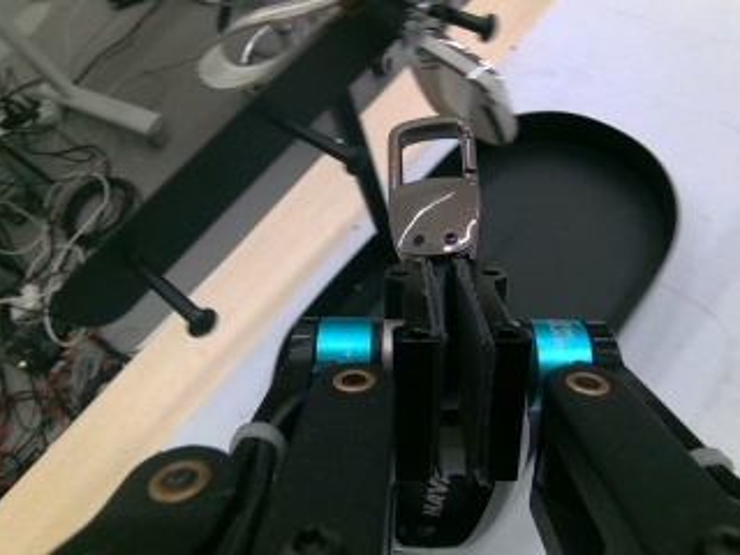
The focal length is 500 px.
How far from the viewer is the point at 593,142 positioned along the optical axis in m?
0.335

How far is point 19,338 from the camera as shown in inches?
48.30

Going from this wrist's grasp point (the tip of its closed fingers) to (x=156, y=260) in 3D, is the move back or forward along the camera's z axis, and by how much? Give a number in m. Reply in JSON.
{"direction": "forward", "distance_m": 0.055}

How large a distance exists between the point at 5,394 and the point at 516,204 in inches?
51.28

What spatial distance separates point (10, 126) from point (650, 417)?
1.898 meters

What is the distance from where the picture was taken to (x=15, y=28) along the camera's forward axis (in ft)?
4.165

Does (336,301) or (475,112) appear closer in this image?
(475,112)

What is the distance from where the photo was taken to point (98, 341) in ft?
3.862

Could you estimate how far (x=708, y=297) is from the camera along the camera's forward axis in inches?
11.17

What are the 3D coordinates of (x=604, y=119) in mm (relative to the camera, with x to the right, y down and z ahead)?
(170, -115, 355)

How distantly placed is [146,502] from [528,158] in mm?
347

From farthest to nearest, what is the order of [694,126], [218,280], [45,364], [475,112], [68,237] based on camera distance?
[68,237] > [45,364] > [218,280] > [694,126] > [475,112]

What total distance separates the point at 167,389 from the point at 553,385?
35.2cm

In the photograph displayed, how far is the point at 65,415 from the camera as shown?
43.93 inches

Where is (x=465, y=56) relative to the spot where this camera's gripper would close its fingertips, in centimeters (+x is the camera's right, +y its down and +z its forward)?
(1.9, -8.5, 6.2)

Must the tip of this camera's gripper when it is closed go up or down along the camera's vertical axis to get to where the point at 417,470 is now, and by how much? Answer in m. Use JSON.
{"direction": "down", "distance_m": 0.024}

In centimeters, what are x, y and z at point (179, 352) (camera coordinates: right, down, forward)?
(-14.2, 5.6, 38.2)

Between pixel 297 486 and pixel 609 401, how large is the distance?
0.042 m

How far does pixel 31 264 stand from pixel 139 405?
1.173 metres

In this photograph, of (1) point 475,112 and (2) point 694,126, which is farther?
(2) point 694,126

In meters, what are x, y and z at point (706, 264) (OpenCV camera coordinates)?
(0.203, -0.008, 0.292)

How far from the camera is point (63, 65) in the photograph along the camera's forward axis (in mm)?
1675

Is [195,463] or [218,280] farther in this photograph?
[218,280]

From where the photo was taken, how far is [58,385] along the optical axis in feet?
3.770

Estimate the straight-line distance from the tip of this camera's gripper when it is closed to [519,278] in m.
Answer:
0.220

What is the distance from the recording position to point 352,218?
39.5 cm

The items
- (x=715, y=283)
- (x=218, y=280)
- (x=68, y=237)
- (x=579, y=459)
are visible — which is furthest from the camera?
(x=68, y=237)
